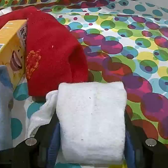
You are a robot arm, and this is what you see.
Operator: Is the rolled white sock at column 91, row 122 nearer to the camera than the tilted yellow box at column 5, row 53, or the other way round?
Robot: rolled white sock
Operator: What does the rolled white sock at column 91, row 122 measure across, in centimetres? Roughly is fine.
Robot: 4
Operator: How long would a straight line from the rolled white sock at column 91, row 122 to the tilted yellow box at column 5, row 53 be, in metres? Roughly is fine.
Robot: 0.11
